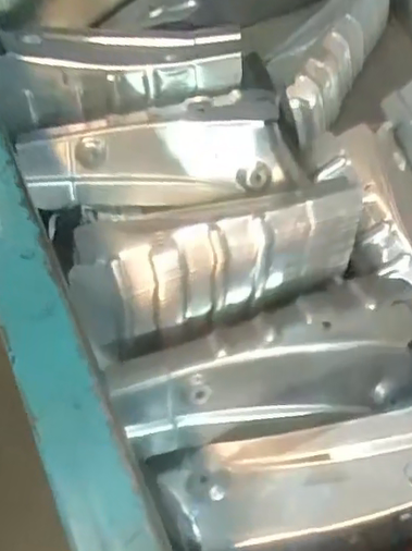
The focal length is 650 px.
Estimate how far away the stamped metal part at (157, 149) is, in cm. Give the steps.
Endpoints: (23, 182), (282, 134)
Actual span ≈ 29.6 cm
Span in the image = √((282 - 23)² + (182 - 134)²) = 263 px
Distance = focal length × actual span / span in the image = 650 × 29.6 / 263 = 73.2 cm
